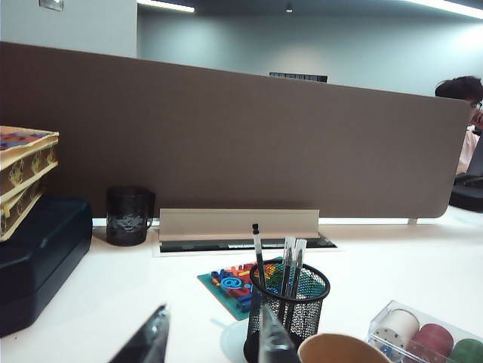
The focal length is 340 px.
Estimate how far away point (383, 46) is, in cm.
513.1
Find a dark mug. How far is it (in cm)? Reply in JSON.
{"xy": [130, 203], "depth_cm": 63.8}
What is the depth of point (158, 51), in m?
6.326
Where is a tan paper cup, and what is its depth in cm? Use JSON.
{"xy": [322, 348], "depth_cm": 30.0}
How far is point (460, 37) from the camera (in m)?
4.670
